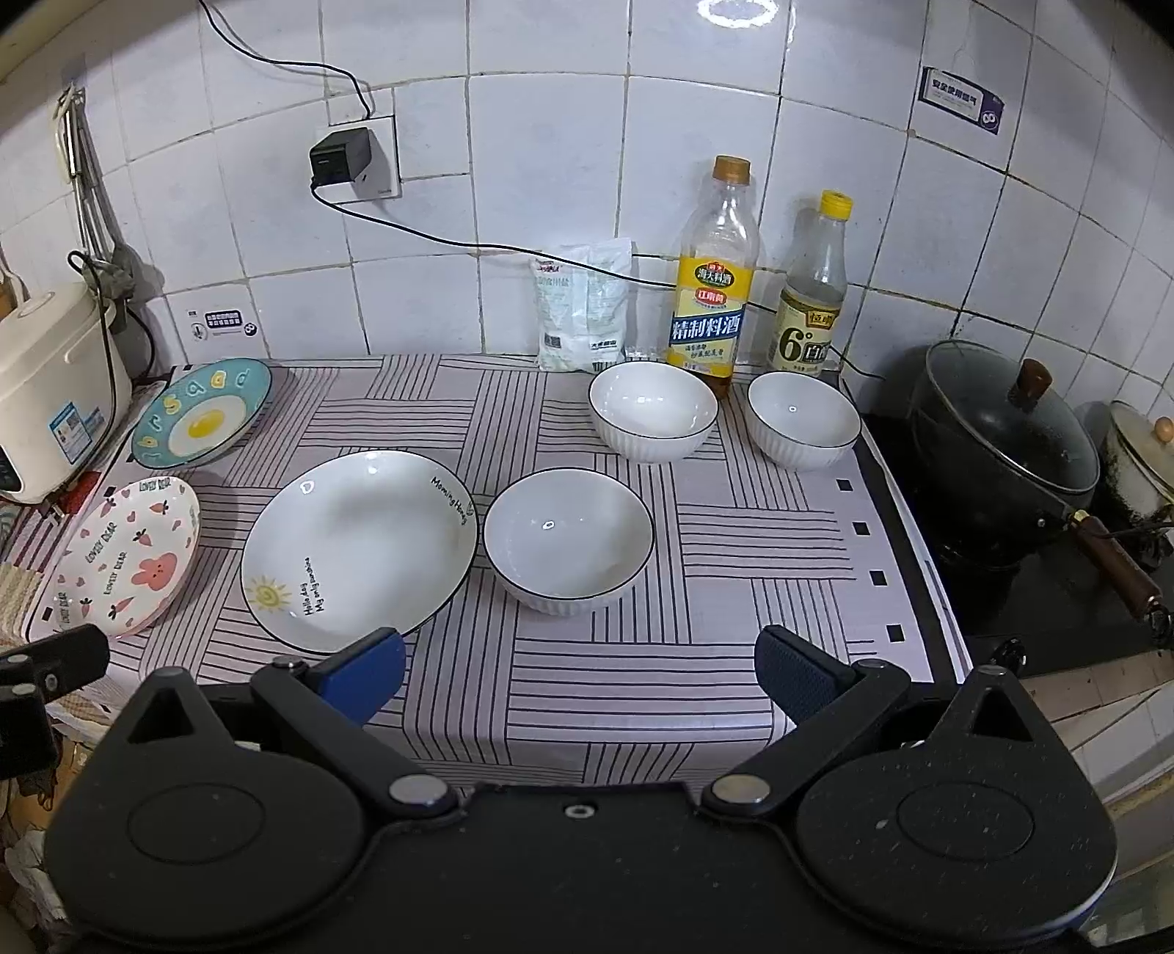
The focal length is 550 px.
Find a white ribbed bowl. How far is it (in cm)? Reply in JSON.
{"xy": [568, 544], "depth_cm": 42.0}
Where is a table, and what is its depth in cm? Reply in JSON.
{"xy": [770, 586], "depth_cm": 42.2}
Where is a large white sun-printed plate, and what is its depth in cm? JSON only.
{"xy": [359, 546], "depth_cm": 42.4}
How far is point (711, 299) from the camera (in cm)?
50.2
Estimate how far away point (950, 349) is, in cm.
55.2
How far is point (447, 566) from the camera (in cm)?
40.0
